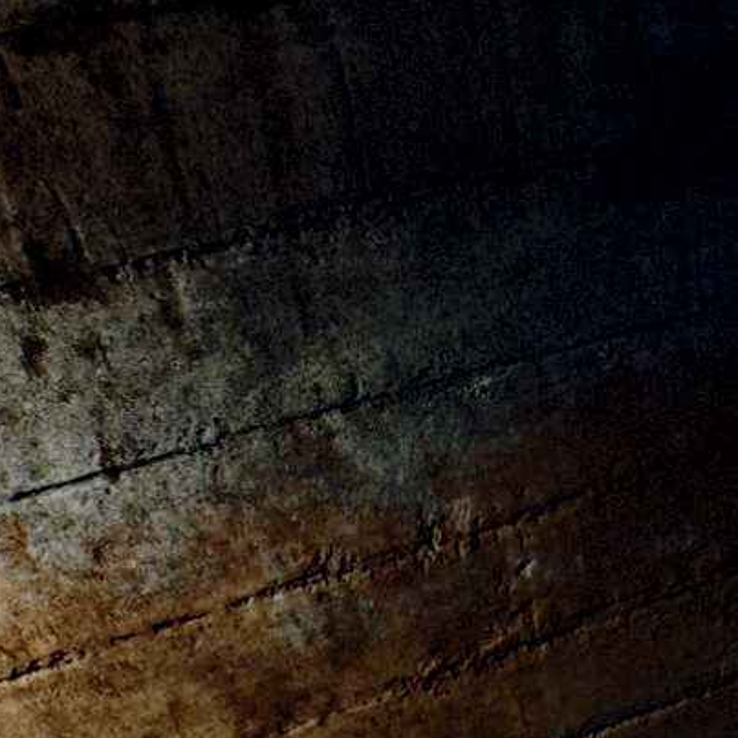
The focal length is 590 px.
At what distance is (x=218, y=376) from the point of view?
3.51 ft

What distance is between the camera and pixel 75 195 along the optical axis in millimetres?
982

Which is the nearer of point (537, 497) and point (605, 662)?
point (537, 497)

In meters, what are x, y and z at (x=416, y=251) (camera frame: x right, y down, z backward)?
(0.09, -0.21, -1.05)

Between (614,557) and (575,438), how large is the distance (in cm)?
32

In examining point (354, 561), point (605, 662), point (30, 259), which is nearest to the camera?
point (30, 259)

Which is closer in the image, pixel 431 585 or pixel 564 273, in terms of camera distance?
pixel 564 273

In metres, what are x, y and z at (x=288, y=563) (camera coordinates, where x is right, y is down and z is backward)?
(-0.16, 0.39, -1.17)

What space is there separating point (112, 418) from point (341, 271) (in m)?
0.47

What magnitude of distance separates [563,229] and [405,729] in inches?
45.1

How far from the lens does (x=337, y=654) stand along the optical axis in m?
1.23

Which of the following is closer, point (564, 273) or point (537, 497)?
point (564, 273)

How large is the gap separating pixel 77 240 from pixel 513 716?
1349 mm

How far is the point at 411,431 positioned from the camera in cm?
113

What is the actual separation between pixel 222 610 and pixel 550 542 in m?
0.69

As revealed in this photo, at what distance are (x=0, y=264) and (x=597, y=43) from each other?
3.41ft

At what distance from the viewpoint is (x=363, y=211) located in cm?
103

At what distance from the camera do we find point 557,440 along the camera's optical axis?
117cm

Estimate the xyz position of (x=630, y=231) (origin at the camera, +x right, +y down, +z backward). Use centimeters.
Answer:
(50, -26, -109)

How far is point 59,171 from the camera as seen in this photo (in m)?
0.97

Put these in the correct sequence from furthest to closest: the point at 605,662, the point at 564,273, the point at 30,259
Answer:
the point at 605,662, the point at 564,273, the point at 30,259

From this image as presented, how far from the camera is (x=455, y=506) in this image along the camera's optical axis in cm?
118

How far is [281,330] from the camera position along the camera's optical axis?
1062 millimetres
